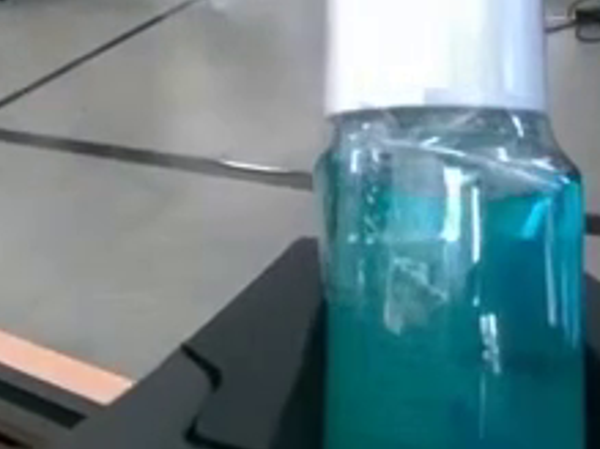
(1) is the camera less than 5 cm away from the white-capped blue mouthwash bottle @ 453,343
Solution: No.
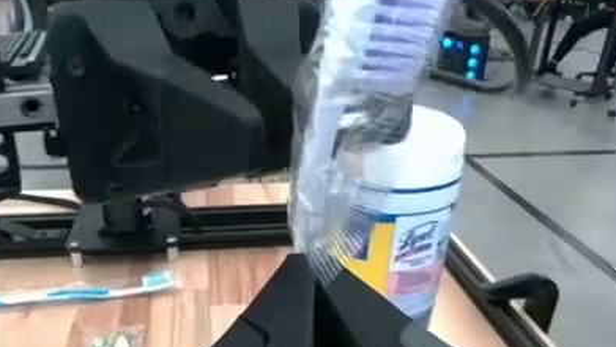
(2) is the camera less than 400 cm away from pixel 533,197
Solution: Yes.
